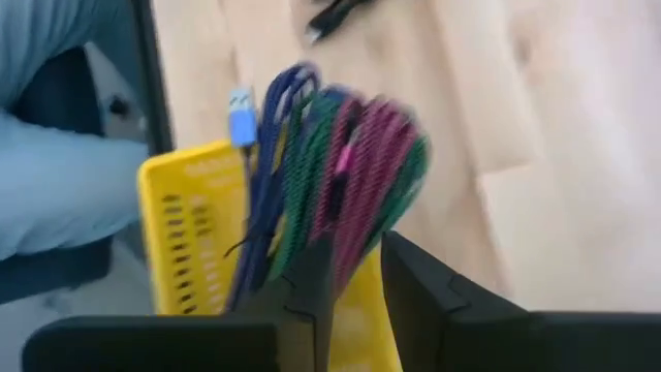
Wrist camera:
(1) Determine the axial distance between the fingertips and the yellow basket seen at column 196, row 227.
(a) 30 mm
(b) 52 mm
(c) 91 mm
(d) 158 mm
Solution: c
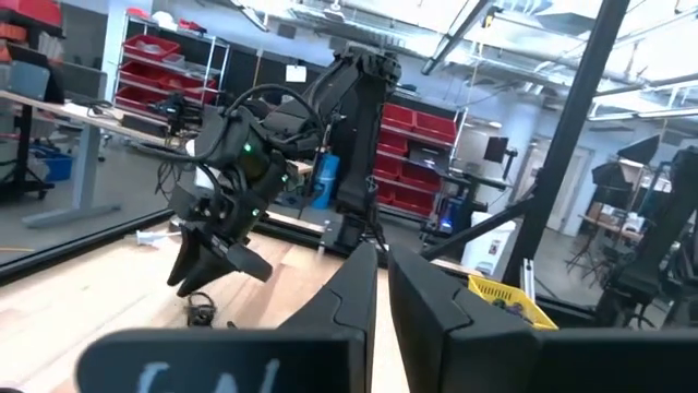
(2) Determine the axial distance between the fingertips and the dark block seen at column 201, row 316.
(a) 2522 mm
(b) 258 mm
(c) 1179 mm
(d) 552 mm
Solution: b
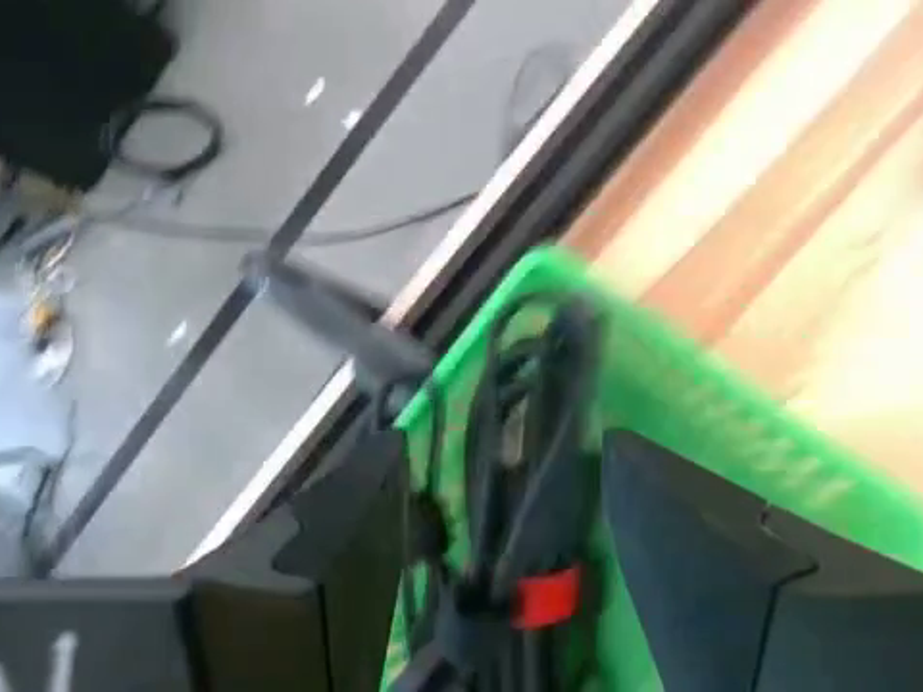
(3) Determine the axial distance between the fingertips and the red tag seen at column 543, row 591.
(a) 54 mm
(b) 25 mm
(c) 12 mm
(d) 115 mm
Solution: b
